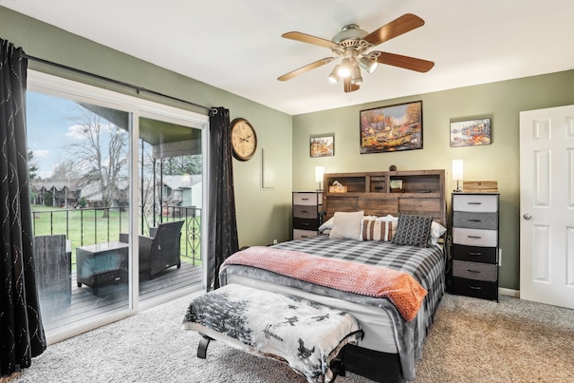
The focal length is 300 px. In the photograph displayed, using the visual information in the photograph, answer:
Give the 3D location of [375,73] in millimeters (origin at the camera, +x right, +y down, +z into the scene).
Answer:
(1016, -1355, 3480)

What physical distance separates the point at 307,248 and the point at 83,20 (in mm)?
2835

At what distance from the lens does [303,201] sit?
4.74 meters

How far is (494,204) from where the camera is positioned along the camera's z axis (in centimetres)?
339

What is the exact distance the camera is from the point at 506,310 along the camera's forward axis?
10.5 feet

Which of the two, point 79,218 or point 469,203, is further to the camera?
point 469,203

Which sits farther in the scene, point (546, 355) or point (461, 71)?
point (461, 71)

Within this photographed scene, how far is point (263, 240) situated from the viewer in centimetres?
470

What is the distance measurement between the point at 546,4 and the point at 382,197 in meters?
2.57

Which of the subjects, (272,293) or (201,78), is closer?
(272,293)

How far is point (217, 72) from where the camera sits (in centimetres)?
343

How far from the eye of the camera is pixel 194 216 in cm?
391

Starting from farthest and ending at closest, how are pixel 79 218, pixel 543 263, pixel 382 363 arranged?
pixel 543 263 → pixel 79 218 → pixel 382 363

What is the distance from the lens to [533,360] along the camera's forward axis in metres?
2.24

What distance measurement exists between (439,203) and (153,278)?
12.0ft

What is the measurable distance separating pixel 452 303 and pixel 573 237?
1.44 m

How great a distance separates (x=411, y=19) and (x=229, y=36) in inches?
59.7

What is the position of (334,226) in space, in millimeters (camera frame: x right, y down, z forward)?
(637, 471, 4062)

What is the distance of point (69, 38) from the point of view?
8.32 feet

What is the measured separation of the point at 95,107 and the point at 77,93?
0.24 m

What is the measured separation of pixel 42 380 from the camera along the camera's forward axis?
6.59 ft

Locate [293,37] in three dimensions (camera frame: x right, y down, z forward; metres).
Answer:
(0.05, -1.08, 2.11)

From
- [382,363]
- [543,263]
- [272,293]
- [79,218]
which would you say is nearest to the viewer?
[382,363]
